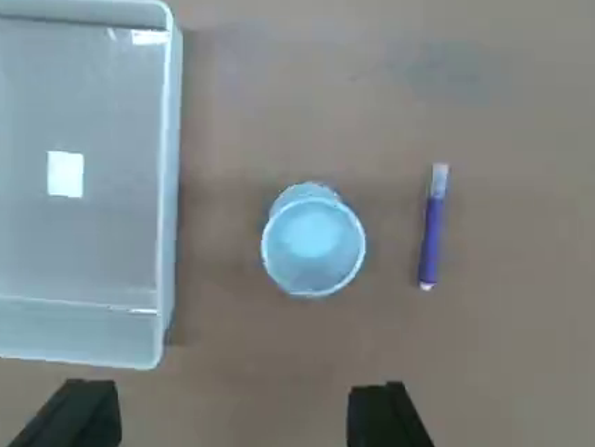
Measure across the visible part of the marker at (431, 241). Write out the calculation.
Physical size: about 13.2 cm
Opposite edges: (426, 290), (439, 165)
Size in pixels = sqrt((439 - 426)^2 + (290 - 165)^2) = 126 px
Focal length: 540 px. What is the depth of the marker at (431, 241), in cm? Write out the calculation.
Depth = focal length * physical size / size in pixels = 540 * 13.2 / 126 = 56.6 cm
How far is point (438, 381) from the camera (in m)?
0.604
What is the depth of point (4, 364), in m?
0.607
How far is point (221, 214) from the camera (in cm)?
56.3
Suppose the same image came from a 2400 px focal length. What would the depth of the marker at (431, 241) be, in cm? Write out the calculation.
Depth = focal length * physical size / size in pixels = 2400 * 13.2 / 126 = 251.4 cm
